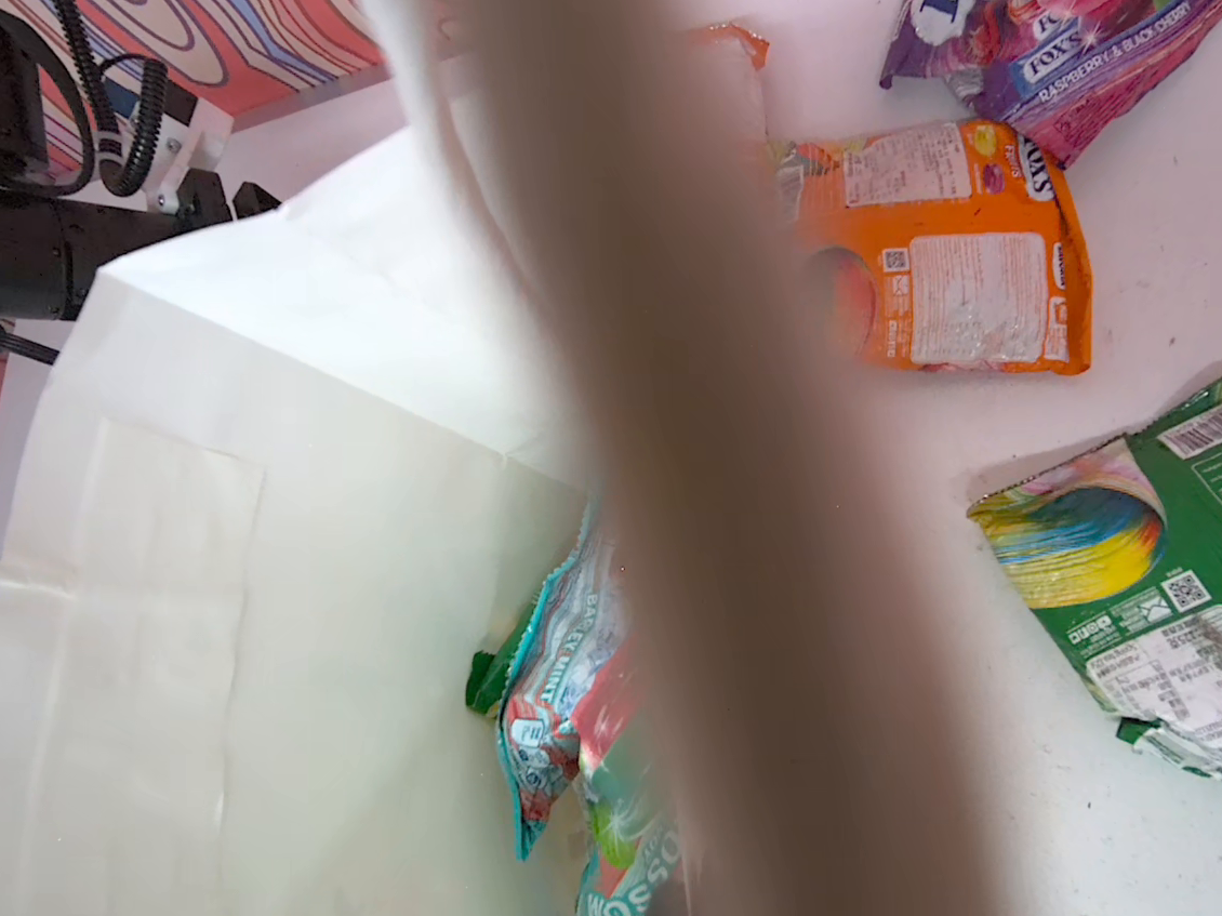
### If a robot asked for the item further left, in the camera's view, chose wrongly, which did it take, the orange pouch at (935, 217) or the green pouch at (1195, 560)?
the green pouch

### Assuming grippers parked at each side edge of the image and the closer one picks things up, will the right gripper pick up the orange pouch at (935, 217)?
yes

